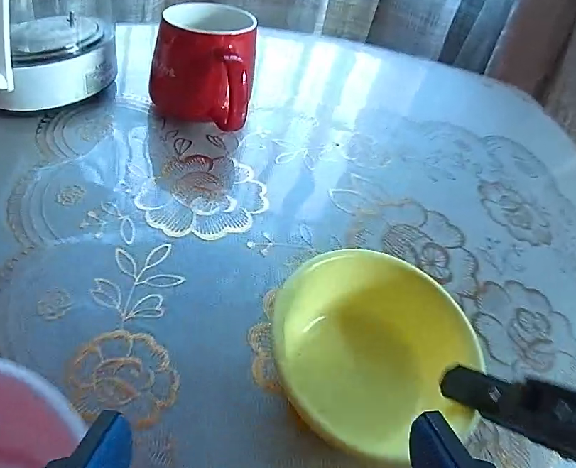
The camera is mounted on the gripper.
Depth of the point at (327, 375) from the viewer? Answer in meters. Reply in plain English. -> From the lens, the point at (327, 375) is about 0.22 m away.
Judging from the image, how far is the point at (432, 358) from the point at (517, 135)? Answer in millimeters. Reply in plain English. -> A string stretched from the point at (432, 358) to the point at (517, 135) would measure 457 mm.
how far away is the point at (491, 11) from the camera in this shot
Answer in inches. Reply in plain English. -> The depth of the point at (491, 11) is 31 in.
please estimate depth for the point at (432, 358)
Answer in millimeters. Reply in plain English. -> Looking through the camera, the point at (432, 358) is about 224 mm away.
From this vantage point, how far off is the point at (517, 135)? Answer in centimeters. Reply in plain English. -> Measured from the camera, the point at (517, 135) is 55 cm away.
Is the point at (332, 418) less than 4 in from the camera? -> no
